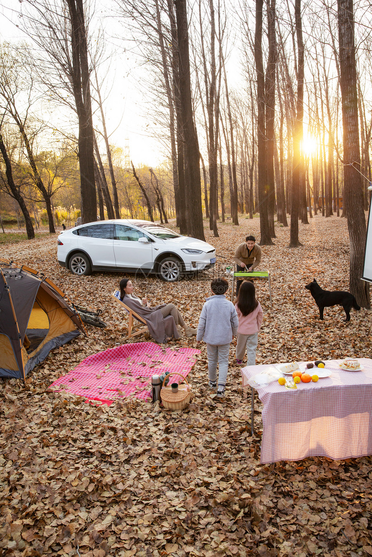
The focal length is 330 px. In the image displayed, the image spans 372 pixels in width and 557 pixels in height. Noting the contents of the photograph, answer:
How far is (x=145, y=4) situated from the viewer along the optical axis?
11.6 m

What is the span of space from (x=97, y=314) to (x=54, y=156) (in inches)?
946

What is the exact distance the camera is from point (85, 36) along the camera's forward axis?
41.4 ft

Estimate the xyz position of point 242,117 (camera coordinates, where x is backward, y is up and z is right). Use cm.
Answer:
(-3297, 1630, 567)

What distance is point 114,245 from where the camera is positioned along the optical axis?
32.9 feet

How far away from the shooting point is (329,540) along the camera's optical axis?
2572mm

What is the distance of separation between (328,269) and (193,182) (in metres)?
6.14

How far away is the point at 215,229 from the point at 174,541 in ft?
59.1

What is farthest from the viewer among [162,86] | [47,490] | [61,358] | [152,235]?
[162,86]

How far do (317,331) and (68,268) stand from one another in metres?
7.91

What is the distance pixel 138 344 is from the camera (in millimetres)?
6184

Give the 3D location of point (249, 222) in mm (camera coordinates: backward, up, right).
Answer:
(-32000, 5542, 6221)

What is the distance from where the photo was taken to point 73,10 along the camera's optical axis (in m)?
12.2

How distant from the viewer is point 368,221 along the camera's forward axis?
5598mm

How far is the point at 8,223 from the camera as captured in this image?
44.5 m

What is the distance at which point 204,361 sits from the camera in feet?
18.6

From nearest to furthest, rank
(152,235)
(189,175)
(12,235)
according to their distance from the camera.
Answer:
(152,235) < (189,175) < (12,235)

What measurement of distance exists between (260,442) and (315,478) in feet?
2.23

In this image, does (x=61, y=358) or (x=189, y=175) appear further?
(x=189, y=175)

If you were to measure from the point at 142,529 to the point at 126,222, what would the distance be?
27.9 ft

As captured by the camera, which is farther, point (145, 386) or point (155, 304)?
point (155, 304)

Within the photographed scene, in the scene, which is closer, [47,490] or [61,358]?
[47,490]

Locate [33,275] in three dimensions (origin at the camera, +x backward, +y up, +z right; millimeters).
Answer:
(-6191, 62, -2904)
